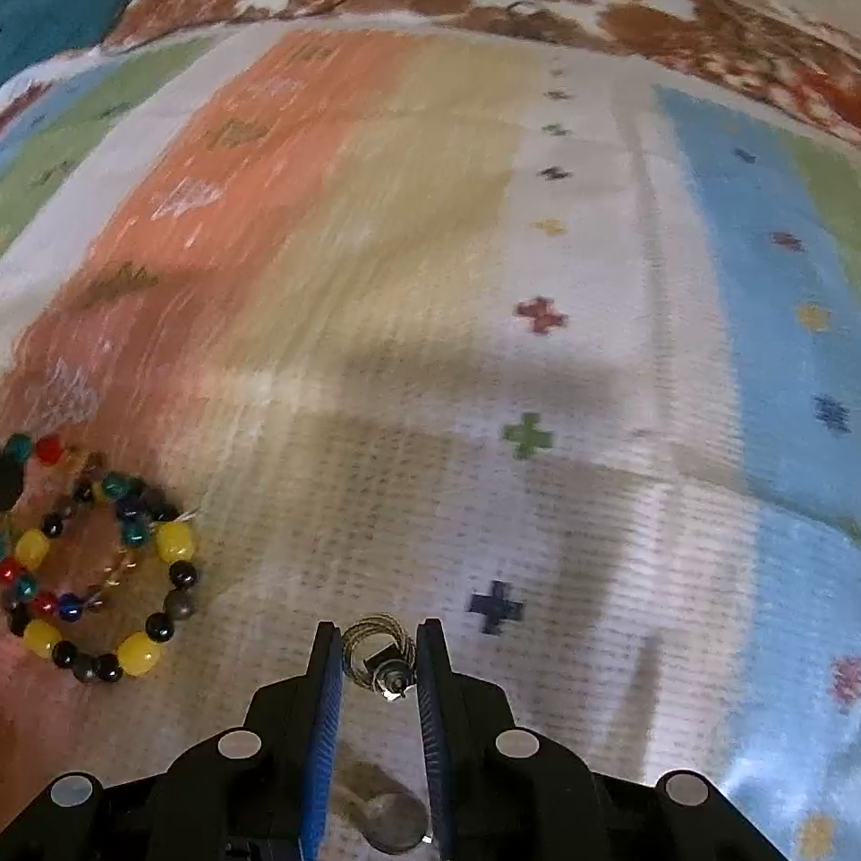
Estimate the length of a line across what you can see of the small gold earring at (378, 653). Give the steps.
Real size ≈ 2.0 cm
Edges: (375, 613), (383, 698)
Size in pixels = √((383 − 375)² + (698 − 613)²) = 85 px
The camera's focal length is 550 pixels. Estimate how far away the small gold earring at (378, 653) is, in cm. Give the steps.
Depth = focal length × real size / size in pixels = 550 × 2.0 / 85 = 12.9 cm
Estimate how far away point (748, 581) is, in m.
0.154
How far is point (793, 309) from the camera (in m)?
0.204
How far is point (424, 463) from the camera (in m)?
0.177
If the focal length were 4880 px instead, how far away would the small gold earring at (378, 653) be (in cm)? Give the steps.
Depth = focal length × real size / size in pixels = 4880 × 2.0 / 85 = 114.8 cm
